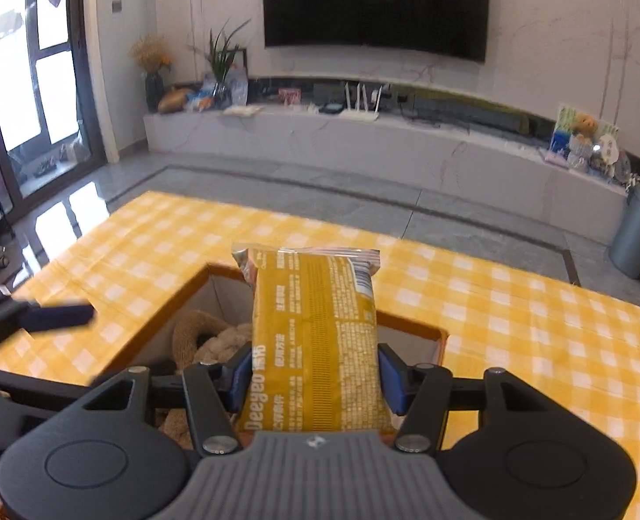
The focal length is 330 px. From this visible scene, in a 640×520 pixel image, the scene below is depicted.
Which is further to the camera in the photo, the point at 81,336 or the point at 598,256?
the point at 598,256

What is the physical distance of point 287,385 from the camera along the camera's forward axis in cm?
10.8

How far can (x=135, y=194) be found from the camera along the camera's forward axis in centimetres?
169.1

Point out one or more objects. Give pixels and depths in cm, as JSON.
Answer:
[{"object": "yellow snack packet", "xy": [314, 340], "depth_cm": 12.0}, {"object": "box", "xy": [429, 333], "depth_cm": 22.9}]

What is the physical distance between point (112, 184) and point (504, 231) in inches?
91.80

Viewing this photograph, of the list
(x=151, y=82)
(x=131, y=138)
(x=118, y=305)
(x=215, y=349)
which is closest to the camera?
(x=215, y=349)

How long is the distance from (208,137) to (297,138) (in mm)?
669

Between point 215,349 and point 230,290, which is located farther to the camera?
point 230,290

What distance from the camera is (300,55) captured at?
1.683m

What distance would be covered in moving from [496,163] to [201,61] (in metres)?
2.029

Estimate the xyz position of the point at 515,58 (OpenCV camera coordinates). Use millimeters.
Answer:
(980, -1025, 1209)

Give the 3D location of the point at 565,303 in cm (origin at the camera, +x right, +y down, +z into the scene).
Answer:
(37.0, 6.2, 39.3)

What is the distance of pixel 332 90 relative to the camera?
1.722 m

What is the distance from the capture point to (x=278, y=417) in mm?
102

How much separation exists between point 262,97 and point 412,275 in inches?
76.28

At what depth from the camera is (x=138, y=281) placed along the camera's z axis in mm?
437

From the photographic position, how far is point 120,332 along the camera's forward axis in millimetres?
358

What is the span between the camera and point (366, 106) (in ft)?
5.422
